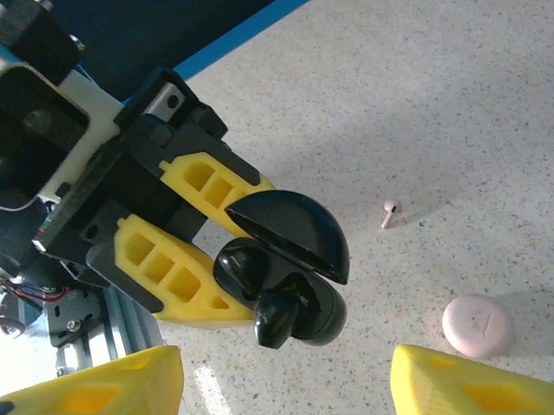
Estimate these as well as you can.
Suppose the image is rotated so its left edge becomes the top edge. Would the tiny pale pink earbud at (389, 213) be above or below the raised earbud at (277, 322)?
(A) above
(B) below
B
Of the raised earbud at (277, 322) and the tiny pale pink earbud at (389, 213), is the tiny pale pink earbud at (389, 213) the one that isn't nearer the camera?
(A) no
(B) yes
B
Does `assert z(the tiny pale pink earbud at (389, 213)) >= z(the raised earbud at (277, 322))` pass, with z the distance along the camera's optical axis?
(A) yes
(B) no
A
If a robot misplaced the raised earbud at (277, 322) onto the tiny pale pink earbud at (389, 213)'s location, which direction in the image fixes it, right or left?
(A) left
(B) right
A
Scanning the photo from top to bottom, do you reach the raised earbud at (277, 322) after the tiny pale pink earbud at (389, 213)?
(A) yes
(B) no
A
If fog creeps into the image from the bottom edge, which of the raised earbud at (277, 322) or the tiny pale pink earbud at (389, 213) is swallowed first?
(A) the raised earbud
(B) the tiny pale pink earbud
A
